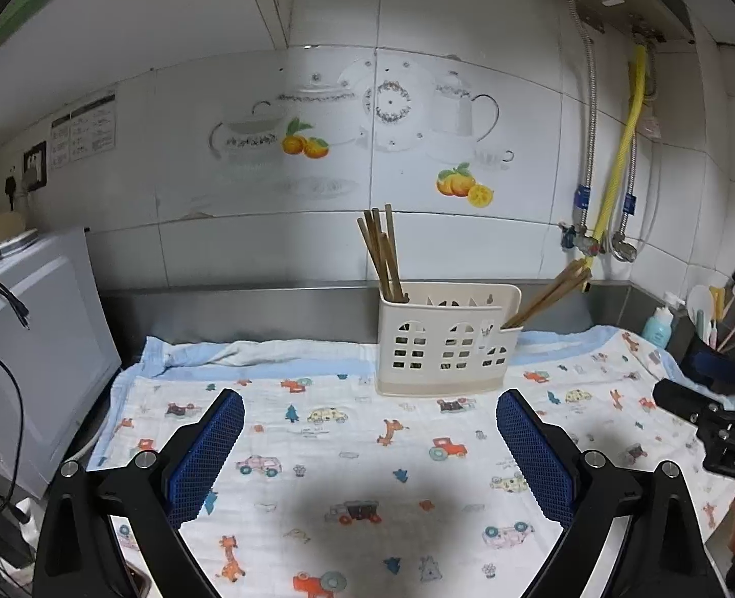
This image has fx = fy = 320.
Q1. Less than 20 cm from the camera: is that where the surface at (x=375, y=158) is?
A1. no

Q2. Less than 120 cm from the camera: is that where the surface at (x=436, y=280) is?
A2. yes

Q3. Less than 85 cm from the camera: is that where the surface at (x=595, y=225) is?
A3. yes

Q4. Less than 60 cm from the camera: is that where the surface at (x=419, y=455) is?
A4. yes

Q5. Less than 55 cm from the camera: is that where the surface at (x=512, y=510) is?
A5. yes

